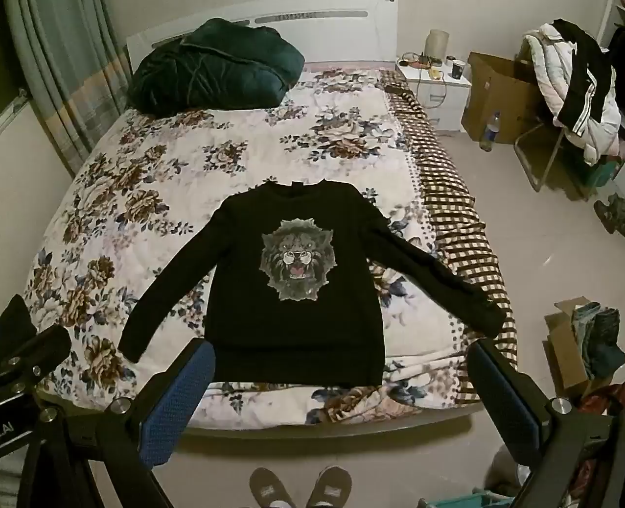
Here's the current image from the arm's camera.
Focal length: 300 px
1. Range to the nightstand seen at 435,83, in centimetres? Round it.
about 152 centimetres
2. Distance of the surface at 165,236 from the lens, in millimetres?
about 857 millimetres
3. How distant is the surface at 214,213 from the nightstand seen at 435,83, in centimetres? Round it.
about 152 centimetres
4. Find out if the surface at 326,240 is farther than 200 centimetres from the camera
nope
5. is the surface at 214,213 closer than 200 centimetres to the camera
yep
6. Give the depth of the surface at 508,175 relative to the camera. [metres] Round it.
about 1.66 metres
